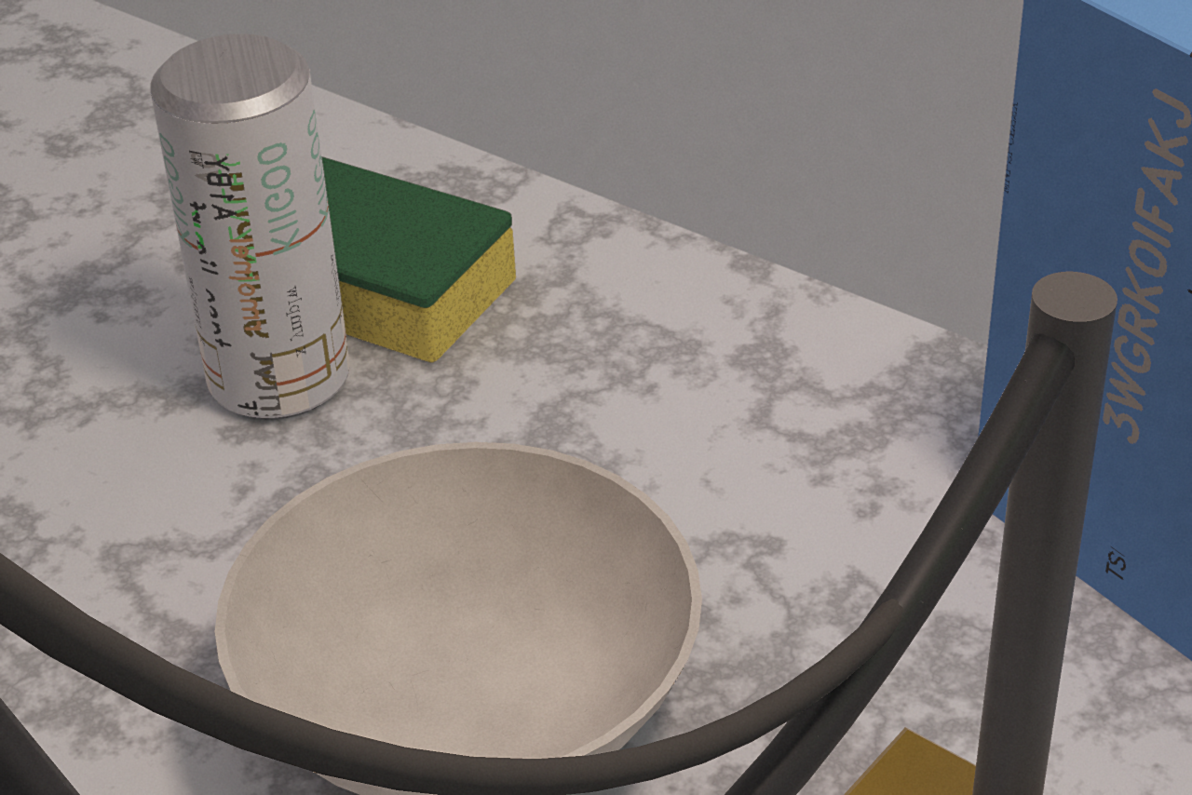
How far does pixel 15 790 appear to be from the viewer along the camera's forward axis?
0.24 m

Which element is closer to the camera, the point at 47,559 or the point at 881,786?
the point at 881,786

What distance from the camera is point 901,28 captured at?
223.3 cm

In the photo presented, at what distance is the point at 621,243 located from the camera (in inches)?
33.85

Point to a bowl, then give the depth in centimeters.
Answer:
[464, 605], 69.8 centimeters

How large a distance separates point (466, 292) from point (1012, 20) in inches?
61.12

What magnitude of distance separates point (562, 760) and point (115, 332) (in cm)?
50.9

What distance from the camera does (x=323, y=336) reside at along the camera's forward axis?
76.7cm

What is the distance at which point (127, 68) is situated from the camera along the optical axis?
0.98 metres

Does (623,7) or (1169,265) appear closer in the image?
(1169,265)

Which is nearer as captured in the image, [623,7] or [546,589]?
[546,589]

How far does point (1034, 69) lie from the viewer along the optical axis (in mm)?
621

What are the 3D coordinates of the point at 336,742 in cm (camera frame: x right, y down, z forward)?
(-3.6, 4.8, 29.6)

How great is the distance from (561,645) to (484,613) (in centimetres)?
2.9

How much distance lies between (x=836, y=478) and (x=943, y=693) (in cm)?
10.4

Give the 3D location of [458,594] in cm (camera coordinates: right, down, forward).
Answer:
(-4.5, 6.4, 69.9)

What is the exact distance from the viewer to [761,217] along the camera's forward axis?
6.487 feet

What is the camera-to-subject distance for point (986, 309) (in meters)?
1.86

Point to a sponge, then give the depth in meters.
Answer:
(413, 260), 0.800 meters
